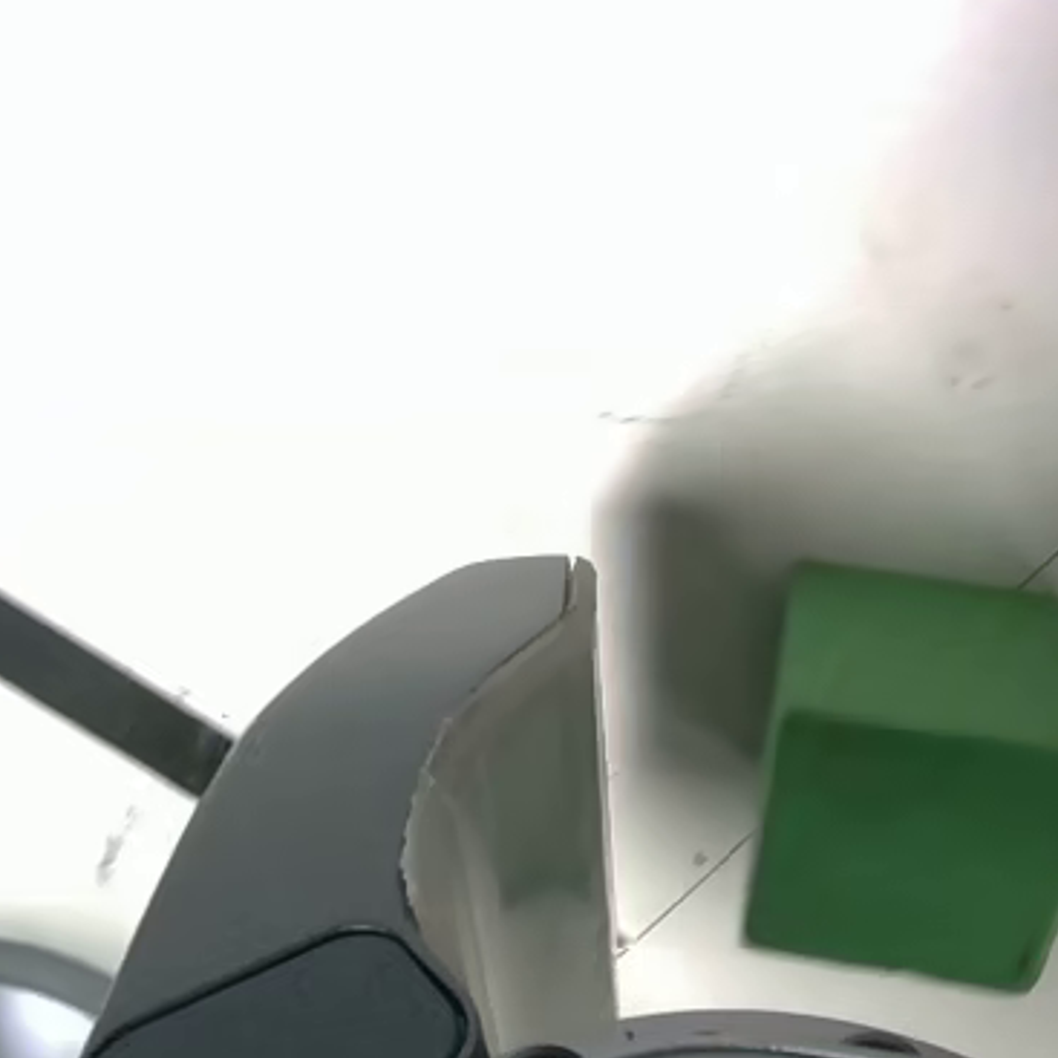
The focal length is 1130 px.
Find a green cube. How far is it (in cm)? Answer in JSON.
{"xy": [947, 750], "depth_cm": 13.0}
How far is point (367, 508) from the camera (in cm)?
17.5
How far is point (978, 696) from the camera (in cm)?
13.6
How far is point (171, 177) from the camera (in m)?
0.154
